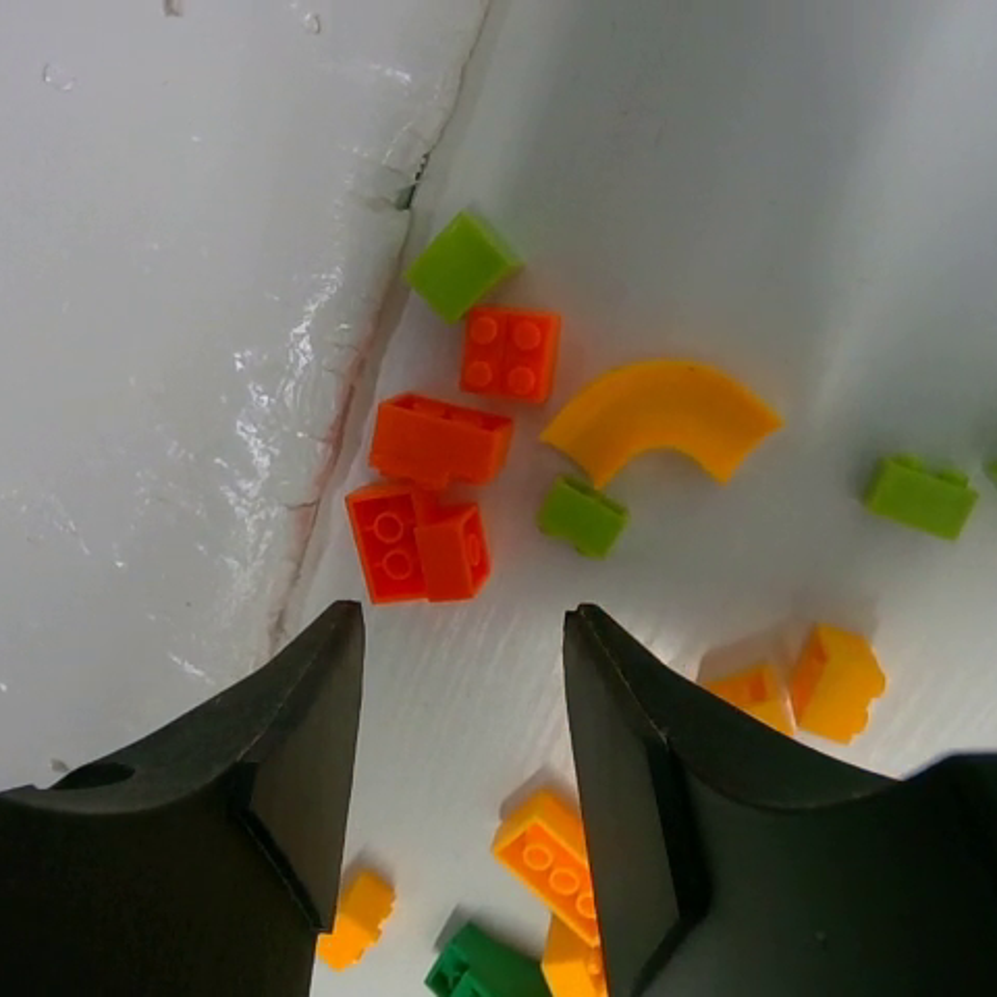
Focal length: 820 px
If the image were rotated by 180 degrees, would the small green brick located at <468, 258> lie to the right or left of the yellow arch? right
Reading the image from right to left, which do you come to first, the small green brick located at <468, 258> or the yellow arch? the yellow arch
